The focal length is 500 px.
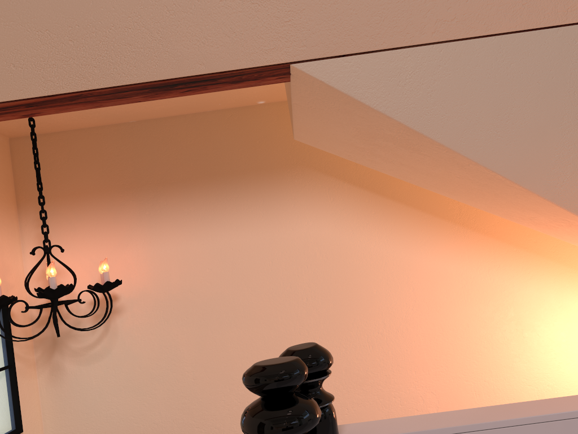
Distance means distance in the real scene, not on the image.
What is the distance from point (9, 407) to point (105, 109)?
58.7 inches

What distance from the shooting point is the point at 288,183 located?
264 centimetres

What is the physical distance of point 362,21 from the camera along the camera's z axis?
49.1 inches

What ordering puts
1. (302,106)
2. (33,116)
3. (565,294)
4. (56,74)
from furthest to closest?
(565,294)
(302,106)
(33,116)
(56,74)

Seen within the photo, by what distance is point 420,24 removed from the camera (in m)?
1.27

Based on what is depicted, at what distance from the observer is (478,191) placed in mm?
1803

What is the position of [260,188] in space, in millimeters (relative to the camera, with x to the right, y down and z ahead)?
(-151, -257, 2645)

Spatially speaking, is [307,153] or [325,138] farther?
[307,153]

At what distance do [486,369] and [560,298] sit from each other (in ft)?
1.73

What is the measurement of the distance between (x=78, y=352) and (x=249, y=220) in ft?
3.71

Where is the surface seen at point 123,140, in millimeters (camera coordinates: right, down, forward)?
(-888, -516, 2690)

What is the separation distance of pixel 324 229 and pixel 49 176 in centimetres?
150

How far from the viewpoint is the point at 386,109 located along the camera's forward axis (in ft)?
4.61

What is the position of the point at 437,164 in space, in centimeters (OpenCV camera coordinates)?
(50, -24, 167)

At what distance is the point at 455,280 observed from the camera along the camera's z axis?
102 inches

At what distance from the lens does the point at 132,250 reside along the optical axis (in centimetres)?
264

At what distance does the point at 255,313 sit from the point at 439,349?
0.97 m

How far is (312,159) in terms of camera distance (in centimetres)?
265

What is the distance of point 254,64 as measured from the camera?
4.31ft

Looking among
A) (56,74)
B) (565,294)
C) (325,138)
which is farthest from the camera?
(565,294)

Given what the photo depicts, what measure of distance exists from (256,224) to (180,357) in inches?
31.6

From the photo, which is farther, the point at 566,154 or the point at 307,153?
the point at 307,153

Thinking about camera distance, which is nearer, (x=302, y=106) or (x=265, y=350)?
(x=302, y=106)
